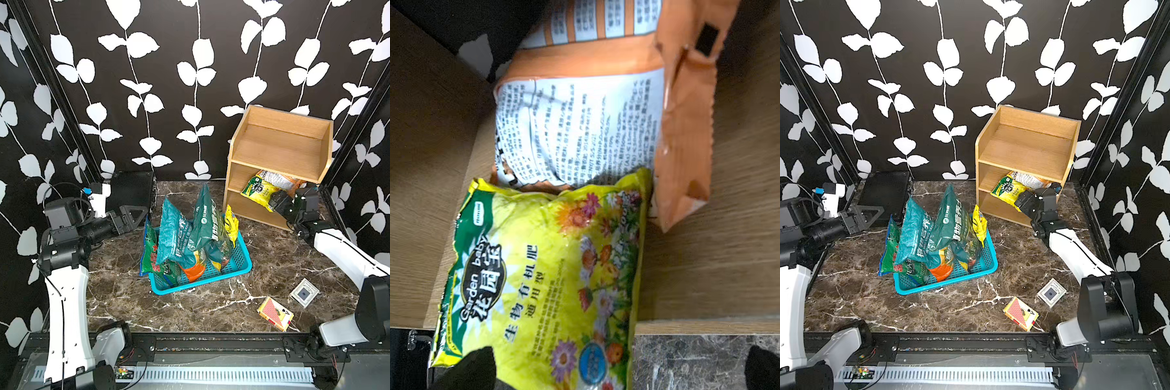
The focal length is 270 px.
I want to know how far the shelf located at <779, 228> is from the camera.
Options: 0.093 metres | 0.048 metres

0.093 metres

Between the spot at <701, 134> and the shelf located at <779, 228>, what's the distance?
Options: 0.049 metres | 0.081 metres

0.049 metres

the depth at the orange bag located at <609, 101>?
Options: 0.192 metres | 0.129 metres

0.129 metres

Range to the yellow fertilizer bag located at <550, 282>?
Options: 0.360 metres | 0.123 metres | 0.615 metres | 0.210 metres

0.123 metres

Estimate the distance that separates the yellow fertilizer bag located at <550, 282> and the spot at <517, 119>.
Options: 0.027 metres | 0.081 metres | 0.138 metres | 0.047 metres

0.081 metres

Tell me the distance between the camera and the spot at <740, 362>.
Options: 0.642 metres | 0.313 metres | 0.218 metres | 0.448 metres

0.218 metres

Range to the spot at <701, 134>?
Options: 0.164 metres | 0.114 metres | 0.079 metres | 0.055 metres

0.079 metres

